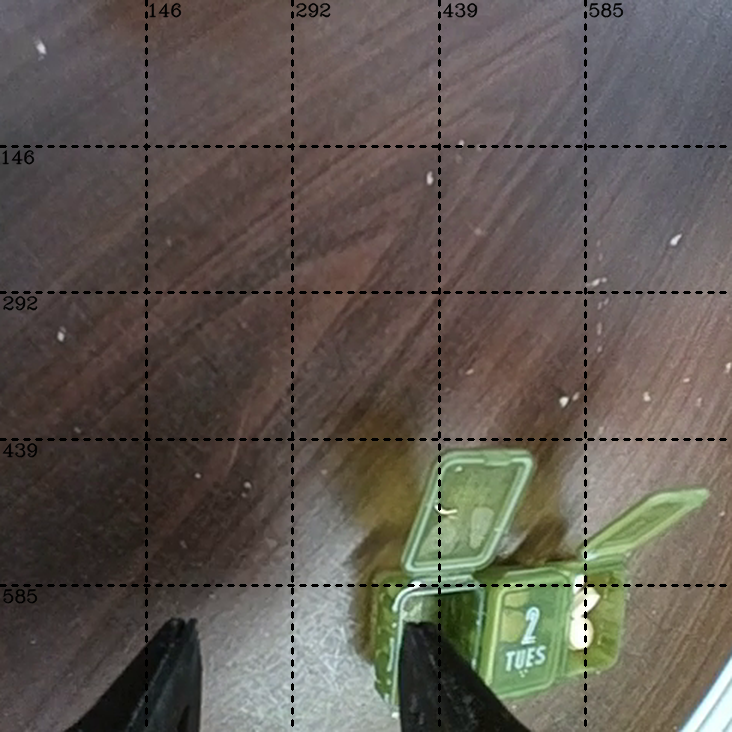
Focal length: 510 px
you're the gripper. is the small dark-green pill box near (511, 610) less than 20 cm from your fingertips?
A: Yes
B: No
A
